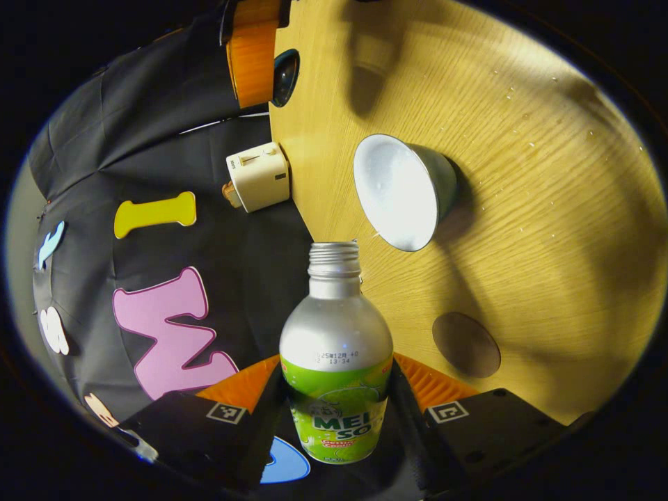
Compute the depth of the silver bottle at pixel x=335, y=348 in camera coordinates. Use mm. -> Its depth is about 82mm.
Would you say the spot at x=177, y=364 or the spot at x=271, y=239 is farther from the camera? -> The spot at x=271, y=239, by depth.
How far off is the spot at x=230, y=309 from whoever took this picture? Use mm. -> 452mm, roughly.
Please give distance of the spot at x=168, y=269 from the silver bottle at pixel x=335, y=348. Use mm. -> Around 560mm, point to point.
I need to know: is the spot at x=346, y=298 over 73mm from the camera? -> Yes.
